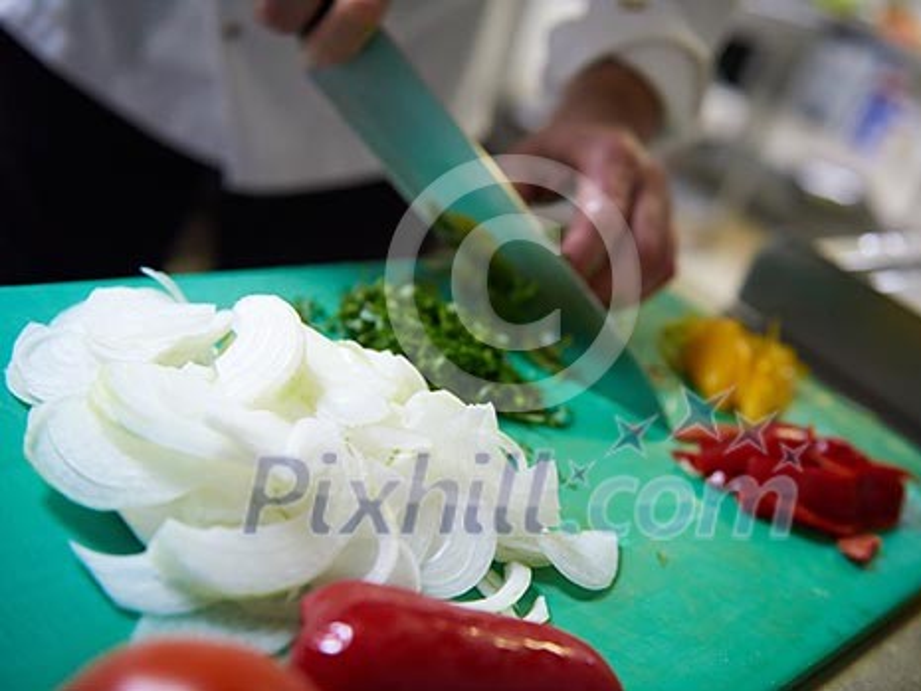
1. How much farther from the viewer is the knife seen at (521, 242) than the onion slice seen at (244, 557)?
7.4in
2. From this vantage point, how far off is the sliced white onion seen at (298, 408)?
17.2in
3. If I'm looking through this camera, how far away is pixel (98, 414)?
16.0in
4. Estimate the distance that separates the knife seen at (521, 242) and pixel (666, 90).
7.8in
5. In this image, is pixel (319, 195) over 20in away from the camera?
yes
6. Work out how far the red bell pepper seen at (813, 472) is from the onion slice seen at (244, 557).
10.4in
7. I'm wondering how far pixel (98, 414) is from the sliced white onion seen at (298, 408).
2.8in
